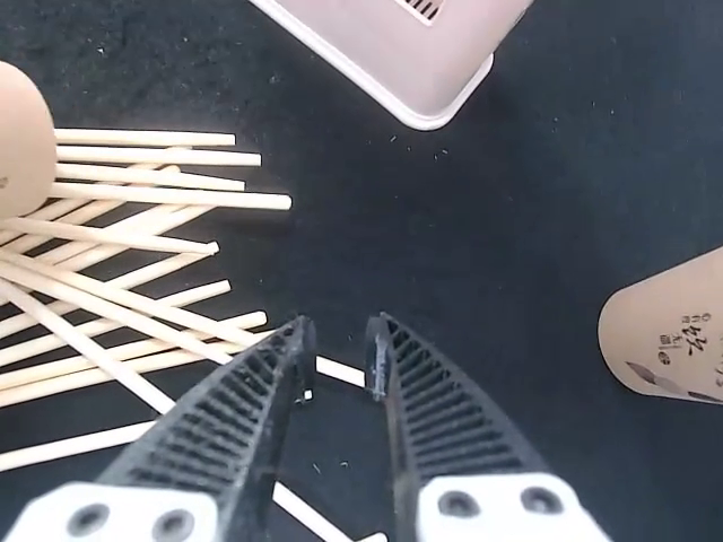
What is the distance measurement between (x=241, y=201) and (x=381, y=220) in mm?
61

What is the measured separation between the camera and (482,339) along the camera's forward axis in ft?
0.733

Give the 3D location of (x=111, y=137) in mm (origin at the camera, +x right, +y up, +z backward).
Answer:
(-99, 51, -209)

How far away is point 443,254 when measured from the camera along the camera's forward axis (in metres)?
0.230

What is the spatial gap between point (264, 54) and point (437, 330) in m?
0.148

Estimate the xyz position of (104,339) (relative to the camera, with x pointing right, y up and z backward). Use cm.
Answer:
(-9.3, -2.8, -19.1)

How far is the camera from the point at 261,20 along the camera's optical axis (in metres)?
0.241

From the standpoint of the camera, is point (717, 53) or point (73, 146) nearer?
point (73, 146)

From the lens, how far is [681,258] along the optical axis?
257 mm

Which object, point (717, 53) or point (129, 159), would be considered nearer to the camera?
point (129, 159)

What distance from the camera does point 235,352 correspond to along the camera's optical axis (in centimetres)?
20.0

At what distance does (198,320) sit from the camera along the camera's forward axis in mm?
195

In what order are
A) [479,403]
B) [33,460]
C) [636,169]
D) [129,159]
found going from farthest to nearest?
[636,169] > [129,159] > [33,460] > [479,403]

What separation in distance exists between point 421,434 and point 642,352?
0.162 meters

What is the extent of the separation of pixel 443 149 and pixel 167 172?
0.124 m

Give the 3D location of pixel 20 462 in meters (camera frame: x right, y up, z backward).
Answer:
(-0.114, -0.068, -0.175)

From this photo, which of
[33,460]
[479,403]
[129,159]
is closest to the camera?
[479,403]

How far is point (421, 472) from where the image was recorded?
0.084 meters

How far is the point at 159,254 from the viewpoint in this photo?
203 mm

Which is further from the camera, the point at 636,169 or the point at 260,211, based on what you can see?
the point at 636,169

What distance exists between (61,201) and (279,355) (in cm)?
13.4

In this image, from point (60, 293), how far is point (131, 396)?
0.046m

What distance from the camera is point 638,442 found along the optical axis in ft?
0.746
